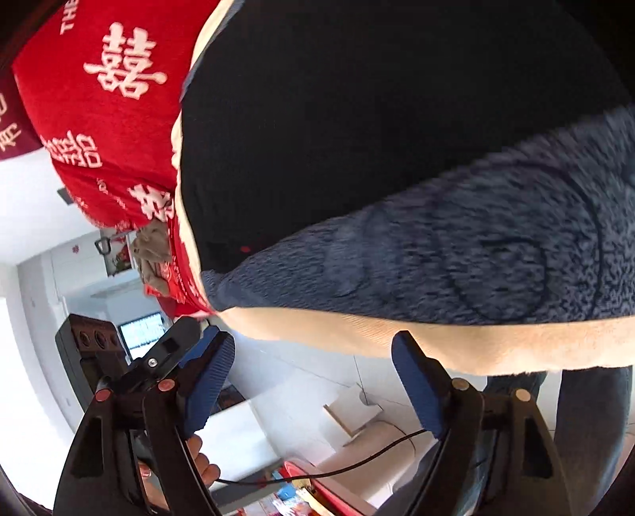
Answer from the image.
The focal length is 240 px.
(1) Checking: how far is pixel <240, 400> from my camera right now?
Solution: Approximately 3.35 meters
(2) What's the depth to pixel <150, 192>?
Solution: Approximately 0.82 meters
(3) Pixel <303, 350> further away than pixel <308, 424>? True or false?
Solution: False
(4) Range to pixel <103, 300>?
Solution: Approximately 3.19 meters
